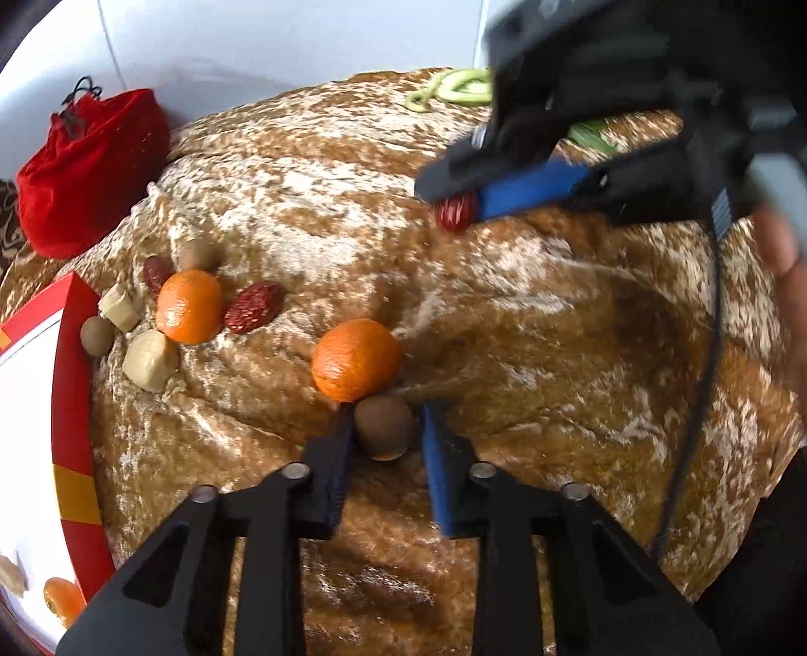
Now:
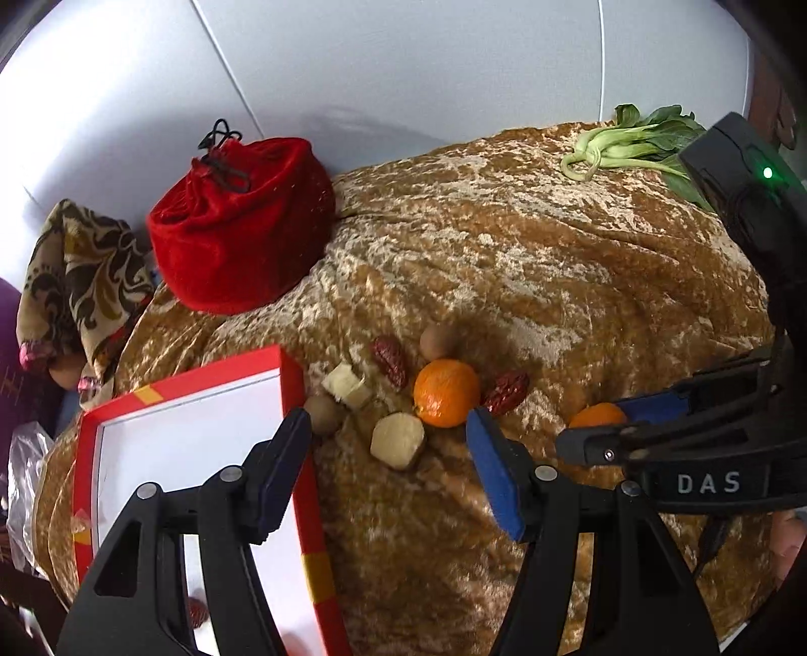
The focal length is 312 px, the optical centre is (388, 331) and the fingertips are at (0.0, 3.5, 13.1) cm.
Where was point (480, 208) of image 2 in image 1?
[281, 132]
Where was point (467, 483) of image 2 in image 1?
[202, 408]
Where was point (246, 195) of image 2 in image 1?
[79, 141]
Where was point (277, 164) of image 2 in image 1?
[114, 112]
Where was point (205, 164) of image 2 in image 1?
[60, 118]
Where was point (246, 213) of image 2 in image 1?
[77, 157]
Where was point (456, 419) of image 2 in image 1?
[189, 334]
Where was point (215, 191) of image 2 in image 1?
[62, 141]
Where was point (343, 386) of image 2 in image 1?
[107, 304]
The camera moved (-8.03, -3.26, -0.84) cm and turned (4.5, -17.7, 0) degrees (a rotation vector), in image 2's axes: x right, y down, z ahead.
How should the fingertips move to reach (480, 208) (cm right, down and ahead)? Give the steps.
Same point in image 1: (281, 132)
Lens distortion: too large to triangulate
Depth by eye ≈ 20.2 cm
Right of the camera ≈ 6.5 cm
Down from the camera ≈ -8.7 cm
From the fingertips = (right, down, depth) - fingertips = (6.5, -8.7, 20.2) - (0.0, 3.5, 13.1) = (6.5, -12.2, 7.1) cm
Is that point where the fingertips would close? no
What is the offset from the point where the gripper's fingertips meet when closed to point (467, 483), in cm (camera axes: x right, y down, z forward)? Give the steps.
Same point in image 1: (202, 408)
Lens distortion: too large to triangulate
Depth by eye ≈ 13.5 cm
Right of the camera ≈ 3.8 cm
Down from the camera ≈ 7.4 cm
From the fingertips = (right, down, depth) - fingertips = (3.8, 7.4, 13.5) - (0.0, 3.5, 13.1) = (3.8, 3.9, 0.4) cm
Is that point where the fingertips would close? no
